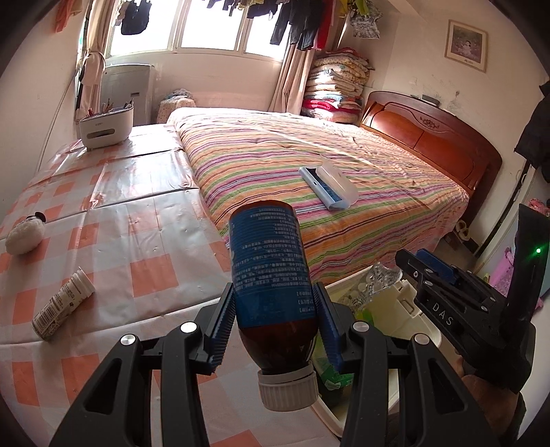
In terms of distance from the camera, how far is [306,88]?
7.590 feet

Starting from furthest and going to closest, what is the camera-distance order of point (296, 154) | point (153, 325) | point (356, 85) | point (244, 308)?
1. point (356, 85)
2. point (296, 154)
3. point (153, 325)
4. point (244, 308)

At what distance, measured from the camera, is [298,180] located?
46.8cm

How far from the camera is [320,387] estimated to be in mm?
255

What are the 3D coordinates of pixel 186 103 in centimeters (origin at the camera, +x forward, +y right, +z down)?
(175.7, -91.8, -135.6)

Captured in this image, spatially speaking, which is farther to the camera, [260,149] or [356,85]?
[356,85]

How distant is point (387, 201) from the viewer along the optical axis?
515 millimetres

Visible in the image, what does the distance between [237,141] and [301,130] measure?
49.2 centimetres

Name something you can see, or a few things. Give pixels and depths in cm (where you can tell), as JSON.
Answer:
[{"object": "checked orange-and-white tablecloth", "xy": [120, 240], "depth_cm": 24.4}, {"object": "cream plastic trash bin", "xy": [426, 330]}]

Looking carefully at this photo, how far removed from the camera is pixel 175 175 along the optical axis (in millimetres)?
410

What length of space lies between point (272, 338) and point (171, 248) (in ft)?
0.726

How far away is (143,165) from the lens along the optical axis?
426 mm

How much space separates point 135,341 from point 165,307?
150 millimetres

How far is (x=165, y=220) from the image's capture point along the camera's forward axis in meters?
0.297

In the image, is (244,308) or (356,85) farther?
(356,85)

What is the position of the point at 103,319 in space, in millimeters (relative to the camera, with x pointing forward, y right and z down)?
(155, -183, 92)

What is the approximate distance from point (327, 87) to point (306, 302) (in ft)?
8.914

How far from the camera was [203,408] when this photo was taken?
12.5 cm
